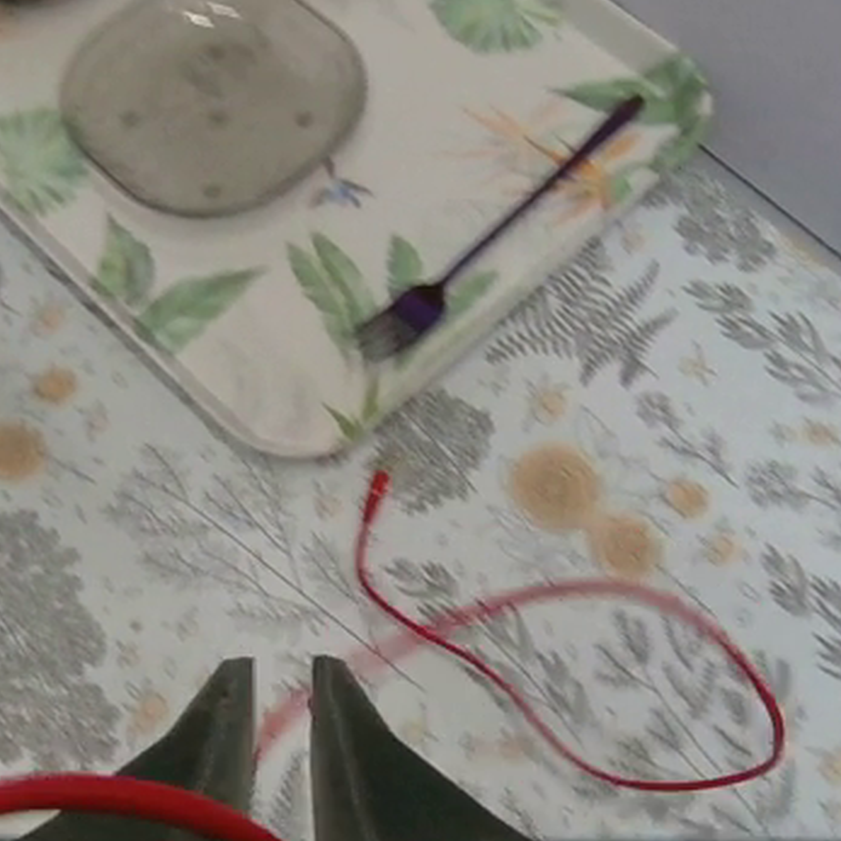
How far is the grey dish at x=219, y=88 displaced sideways from the gripper fingers (inches)? Digits only. Positive means right.
Answer: -1.5
The purple fork at x=413, y=316 closer than 6.9 inches to the fingertips? Yes or no?
Answer: no
How far ahead, along the approach direction, is the grey dish at x=219, y=88 from the gripper fingers (inches)? Digits only.
Answer: 16.9
